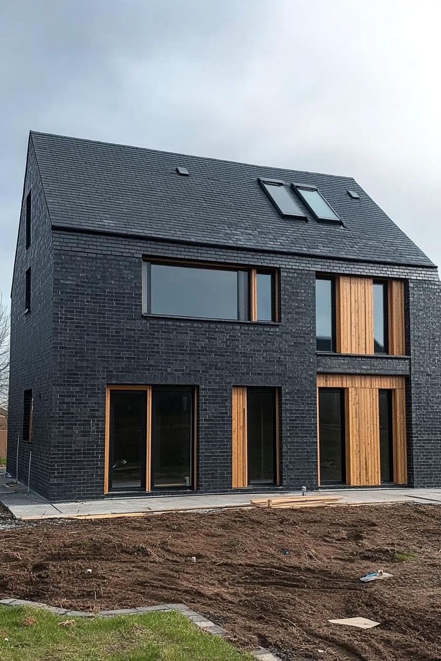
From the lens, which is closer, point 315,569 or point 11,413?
point 315,569

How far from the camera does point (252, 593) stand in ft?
19.0

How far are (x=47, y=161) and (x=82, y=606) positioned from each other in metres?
11.2

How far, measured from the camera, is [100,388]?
40.2ft

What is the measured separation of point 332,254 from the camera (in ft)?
48.1

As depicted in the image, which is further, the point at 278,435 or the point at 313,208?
the point at 313,208

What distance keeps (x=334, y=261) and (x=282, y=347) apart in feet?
7.72

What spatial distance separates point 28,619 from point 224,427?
871cm

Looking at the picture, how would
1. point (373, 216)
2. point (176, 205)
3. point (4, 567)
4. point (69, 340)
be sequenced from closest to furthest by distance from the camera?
point (4, 567) → point (69, 340) → point (176, 205) → point (373, 216)

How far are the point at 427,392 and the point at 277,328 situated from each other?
4.00m

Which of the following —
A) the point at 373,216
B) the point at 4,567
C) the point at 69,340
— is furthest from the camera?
the point at 373,216

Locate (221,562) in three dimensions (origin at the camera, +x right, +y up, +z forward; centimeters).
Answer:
(1, -245, 700)

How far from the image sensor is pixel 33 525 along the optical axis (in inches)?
375

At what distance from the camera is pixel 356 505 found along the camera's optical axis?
11.9 meters

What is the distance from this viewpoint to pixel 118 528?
29.5 feet

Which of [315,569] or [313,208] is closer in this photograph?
[315,569]

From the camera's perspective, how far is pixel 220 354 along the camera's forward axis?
13406mm

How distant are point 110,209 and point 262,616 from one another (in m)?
9.84

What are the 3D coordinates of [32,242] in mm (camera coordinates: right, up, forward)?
(-4310, 2028, 15250)

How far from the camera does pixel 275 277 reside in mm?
14281

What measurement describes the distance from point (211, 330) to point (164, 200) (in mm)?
3223

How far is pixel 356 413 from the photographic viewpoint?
1455 cm

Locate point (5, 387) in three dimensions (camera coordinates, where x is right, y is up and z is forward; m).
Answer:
(-10.47, -2.79, 32.38)
